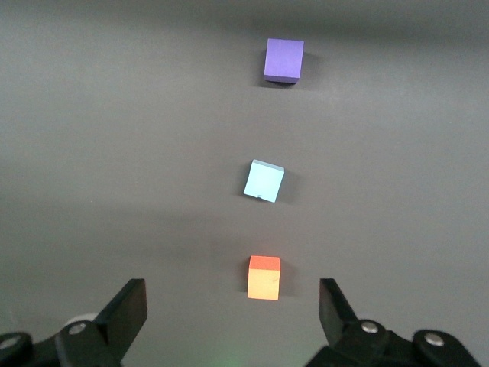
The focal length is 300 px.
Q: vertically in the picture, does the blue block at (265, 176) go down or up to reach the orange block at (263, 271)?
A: Down
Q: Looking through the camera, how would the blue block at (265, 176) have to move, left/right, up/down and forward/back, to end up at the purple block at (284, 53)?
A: 3.1cm right, 20.9cm up, 3.5cm back
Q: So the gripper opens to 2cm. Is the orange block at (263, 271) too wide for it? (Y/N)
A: Y
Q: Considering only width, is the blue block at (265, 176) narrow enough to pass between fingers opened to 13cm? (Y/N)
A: Y
